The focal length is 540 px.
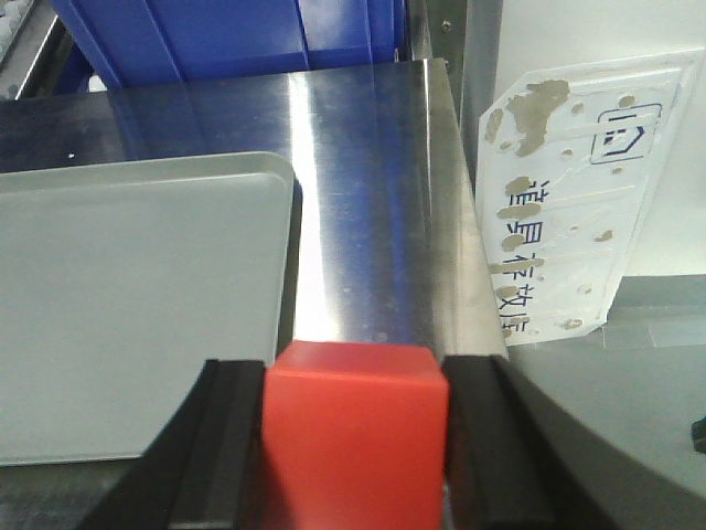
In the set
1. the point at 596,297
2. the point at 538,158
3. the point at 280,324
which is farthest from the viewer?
the point at 596,297

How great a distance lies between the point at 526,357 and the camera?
3.919 feet

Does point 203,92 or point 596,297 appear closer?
point 203,92

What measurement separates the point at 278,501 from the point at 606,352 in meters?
1.220

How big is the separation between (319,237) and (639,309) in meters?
1.060

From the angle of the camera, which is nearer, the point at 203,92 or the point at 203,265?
the point at 203,265

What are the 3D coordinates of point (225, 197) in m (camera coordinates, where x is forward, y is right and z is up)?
(0.429, -0.098, 0.037)

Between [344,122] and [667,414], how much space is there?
3.104ft

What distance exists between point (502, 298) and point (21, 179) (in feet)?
2.862

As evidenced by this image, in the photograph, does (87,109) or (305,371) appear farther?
(87,109)

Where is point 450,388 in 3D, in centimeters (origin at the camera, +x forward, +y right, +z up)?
(10.1, 1.8, -2.7)

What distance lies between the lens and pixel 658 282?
3.759 ft

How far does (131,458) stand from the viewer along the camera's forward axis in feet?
0.959

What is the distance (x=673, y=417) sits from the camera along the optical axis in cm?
105.5

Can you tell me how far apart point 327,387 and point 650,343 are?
1.258 meters

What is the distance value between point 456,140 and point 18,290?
0.347 metres

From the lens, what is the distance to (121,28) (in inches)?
21.39

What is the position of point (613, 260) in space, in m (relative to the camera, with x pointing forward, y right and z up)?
(1.045, 0.499, -0.030)

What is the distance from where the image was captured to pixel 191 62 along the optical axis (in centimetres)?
57.3

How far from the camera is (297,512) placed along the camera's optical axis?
0.317ft

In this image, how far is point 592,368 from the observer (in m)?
1.151

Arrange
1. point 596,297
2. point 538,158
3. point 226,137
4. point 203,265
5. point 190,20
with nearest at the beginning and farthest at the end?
point 203,265 → point 226,137 → point 190,20 → point 538,158 → point 596,297

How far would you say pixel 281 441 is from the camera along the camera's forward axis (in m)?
0.096
